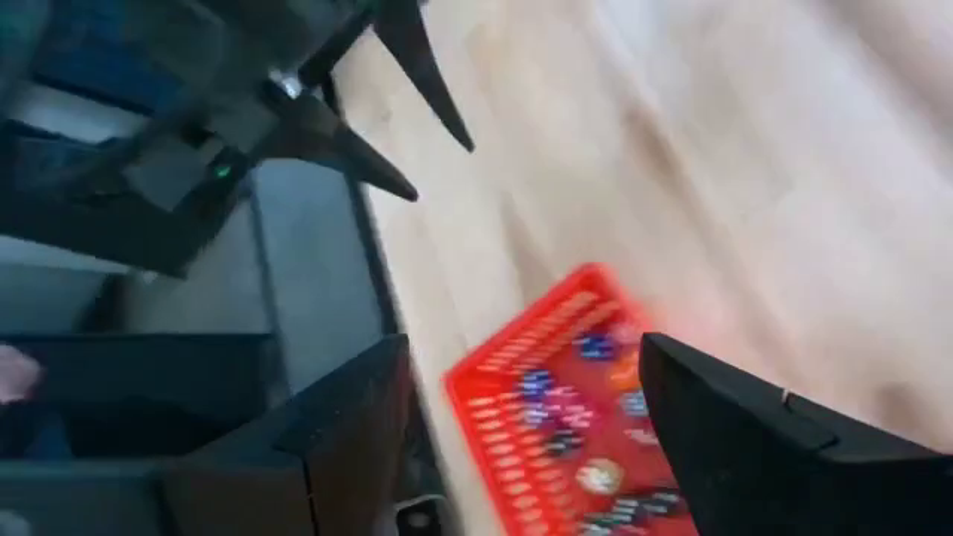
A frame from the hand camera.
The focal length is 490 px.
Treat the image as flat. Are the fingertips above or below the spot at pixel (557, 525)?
above
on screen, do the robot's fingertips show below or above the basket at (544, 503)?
above
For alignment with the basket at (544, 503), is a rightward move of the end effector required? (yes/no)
yes
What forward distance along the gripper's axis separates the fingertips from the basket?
99 mm
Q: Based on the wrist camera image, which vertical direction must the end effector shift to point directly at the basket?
down
